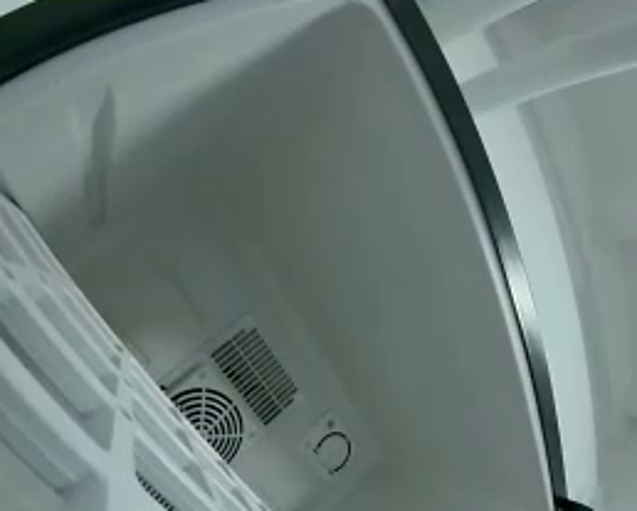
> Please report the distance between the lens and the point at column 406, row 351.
approximately 0.249 meters
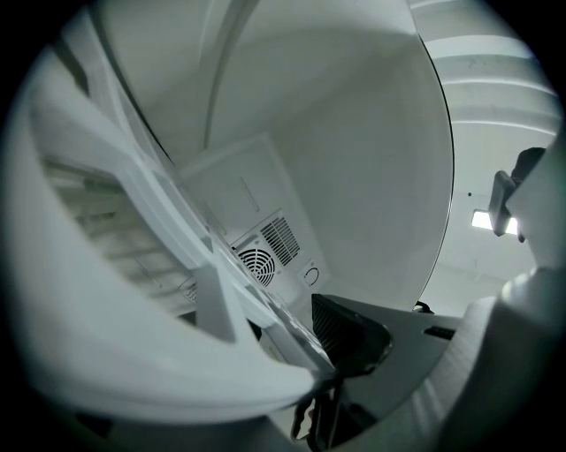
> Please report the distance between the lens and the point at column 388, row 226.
approximately 0.131 meters
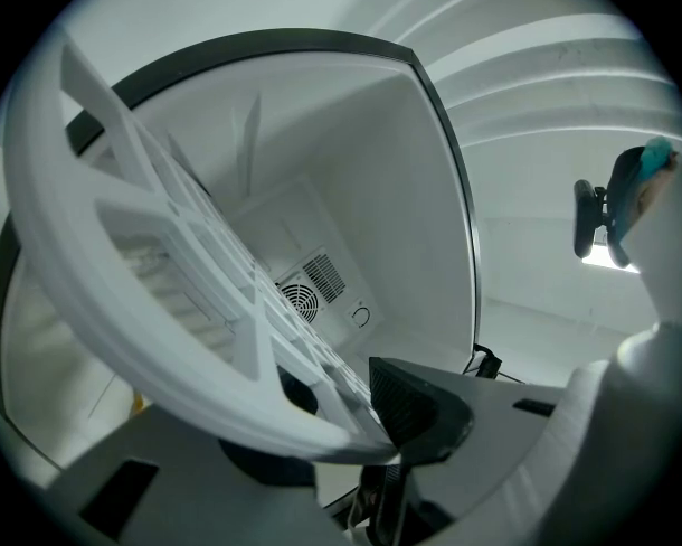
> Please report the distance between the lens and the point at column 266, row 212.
approximately 0.230 meters
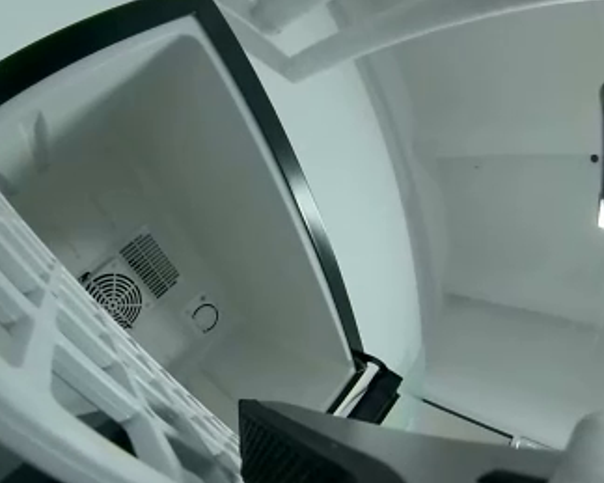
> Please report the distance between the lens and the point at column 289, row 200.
approximately 0.216 meters
